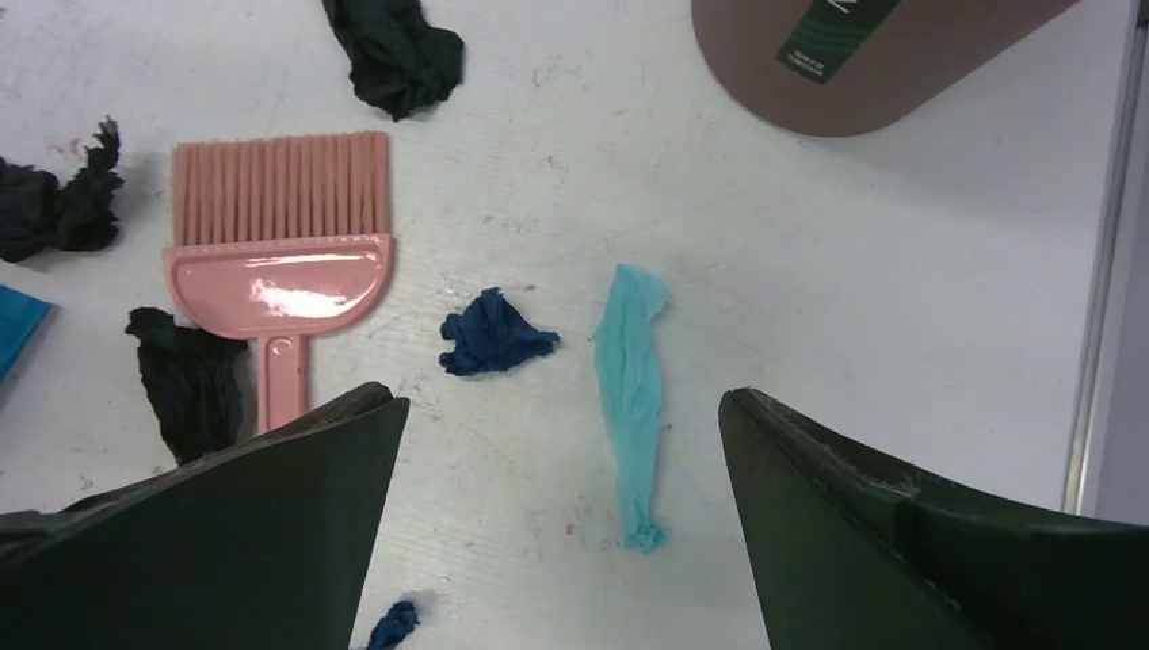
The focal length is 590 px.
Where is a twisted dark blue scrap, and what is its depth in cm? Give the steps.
Position in the image: (496, 339)
Endpoints: (479, 296), (506, 368)
Span in the image = sqrt((506 - 479)^2 + (368 - 296)^2) = 77 px
Actual span: about 4.0 cm
Depth = focal length * actual span / span in the image = 590 * 4.0 / 77 = 30.6 cm
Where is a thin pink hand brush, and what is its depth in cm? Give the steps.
Position in the image: (277, 260)
Endpoints: (170, 290), (389, 279)
Span in the image = sqrt((389 - 170)^2 + (290 - 279)^2) = 219 px
Actual span: about 12.0 cm
Depth = focal length * actual span / span in the image = 590 * 12.0 / 219 = 32.3 cm
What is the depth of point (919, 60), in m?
0.247
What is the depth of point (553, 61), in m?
0.341
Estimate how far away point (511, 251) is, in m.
0.328
